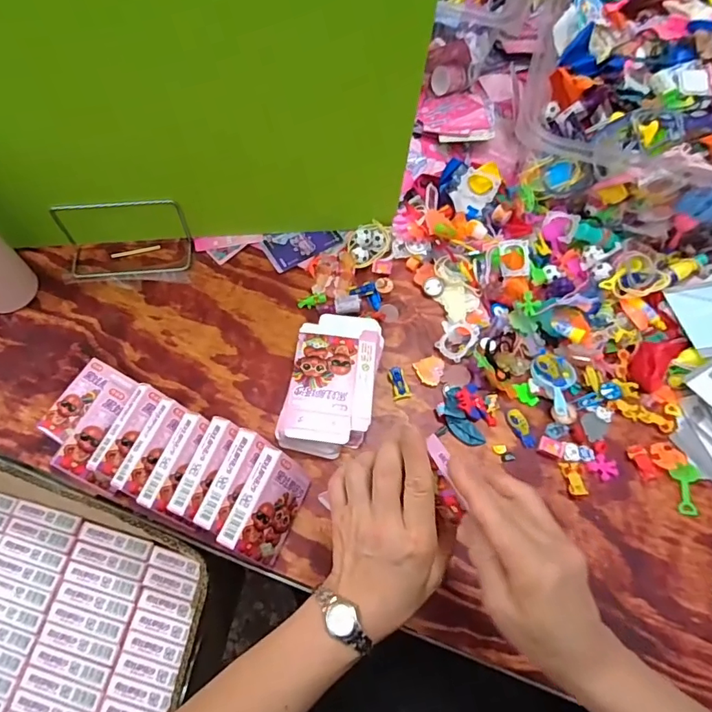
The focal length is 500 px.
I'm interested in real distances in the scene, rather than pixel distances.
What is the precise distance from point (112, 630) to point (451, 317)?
51.4 cm

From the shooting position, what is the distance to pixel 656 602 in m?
0.476

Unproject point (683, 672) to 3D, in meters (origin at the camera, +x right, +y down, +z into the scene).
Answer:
(0.269, 0.264, 0.454)

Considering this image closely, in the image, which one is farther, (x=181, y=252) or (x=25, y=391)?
(x=181, y=252)

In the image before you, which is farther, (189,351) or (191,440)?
(189,351)

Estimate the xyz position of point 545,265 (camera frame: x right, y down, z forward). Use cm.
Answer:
(21.5, -10.6, 60.7)

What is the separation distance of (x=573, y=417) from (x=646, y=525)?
114mm

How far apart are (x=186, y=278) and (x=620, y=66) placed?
1.809 ft

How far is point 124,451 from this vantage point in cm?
44.4

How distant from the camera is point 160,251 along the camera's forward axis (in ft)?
1.999

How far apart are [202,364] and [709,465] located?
528 mm

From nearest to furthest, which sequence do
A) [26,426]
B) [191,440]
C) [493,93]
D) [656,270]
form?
[191,440]
[26,426]
[656,270]
[493,93]

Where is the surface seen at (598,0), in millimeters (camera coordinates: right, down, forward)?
(309, -463, 680)

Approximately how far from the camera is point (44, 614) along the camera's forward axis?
1.736ft

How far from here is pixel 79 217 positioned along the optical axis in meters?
0.587

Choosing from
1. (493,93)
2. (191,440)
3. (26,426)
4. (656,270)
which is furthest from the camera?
(493,93)

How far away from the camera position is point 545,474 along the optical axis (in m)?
0.516

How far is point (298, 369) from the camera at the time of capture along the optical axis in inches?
20.35

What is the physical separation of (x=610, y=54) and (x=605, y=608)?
0.587m

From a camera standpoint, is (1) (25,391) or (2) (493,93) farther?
(2) (493,93)

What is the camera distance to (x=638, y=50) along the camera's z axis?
605 millimetres

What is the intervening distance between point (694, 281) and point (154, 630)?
0.722m

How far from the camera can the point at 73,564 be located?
55.2cm
